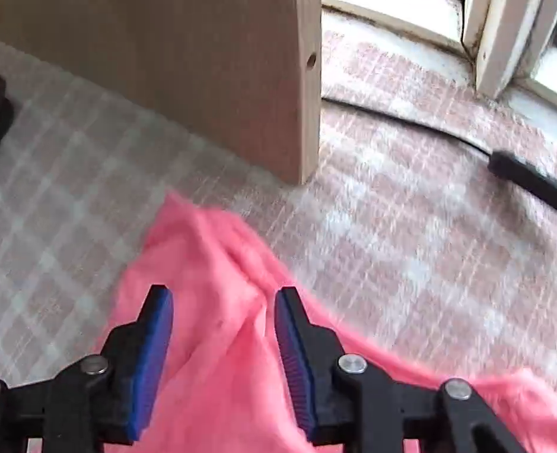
Depth of the spot at (245, 312) from the viewer? -> 16.4 centimeters
What is the distance between the camera and the spot at (395, 160)? -> 18.8 centimeters
Judging by depth only, is the spot at (187, 92) nearer to the viewer than the spot at (157, 101)? Yes or no? -> yes
What depth would a depth sensor at the camera report for the spot at (499, 191)? -> 17.2 centimeters
Tell me if the spot at (134, 452) is beyond 9 centimeters from the camera. Yes or no? -> yes
